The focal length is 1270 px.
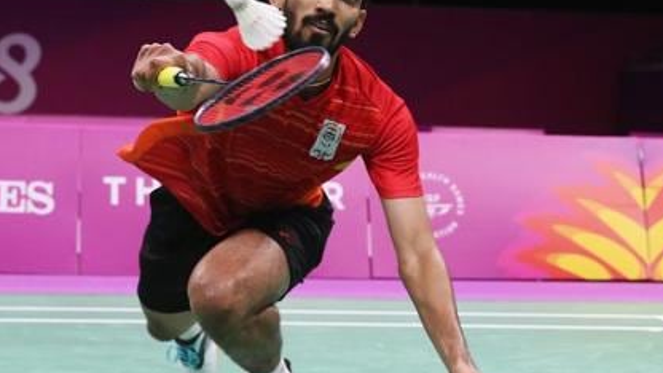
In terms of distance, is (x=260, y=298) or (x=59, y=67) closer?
(x=260, y=298)

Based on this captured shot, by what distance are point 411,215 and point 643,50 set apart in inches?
493

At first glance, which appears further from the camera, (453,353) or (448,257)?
(448,257)

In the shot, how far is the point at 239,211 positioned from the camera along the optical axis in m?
3.66

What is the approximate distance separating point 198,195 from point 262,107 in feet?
3.51

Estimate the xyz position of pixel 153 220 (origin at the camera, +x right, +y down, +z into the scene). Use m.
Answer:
(-0.54, 0.10, 3.87)

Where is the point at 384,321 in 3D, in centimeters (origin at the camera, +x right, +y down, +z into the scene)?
(26, 66, 627)

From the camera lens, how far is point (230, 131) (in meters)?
3.39

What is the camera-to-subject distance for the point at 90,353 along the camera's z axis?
5160 mm

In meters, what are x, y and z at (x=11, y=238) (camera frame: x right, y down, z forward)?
(-1.90, 0.31, 7.53)

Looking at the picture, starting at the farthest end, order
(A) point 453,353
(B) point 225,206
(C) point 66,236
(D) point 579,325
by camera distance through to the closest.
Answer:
(C) point 66,236 > (D) point 579,325 > (B) point 225,206 > (A) point 453,353

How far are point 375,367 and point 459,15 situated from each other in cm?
1035

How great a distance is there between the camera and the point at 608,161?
8.11 m

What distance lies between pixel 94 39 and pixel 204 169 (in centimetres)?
1096

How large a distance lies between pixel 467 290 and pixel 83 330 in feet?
8.76

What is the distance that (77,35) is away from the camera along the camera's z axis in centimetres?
1411

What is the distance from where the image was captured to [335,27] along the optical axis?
3.14 metres

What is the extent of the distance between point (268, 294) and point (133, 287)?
13.2 feet

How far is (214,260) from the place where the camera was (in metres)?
3.38

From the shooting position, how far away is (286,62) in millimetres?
2800

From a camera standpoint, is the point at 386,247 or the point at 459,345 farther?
the point at 386,247

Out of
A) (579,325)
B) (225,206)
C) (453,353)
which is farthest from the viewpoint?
(579,325)

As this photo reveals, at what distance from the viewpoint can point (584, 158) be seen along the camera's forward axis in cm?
811
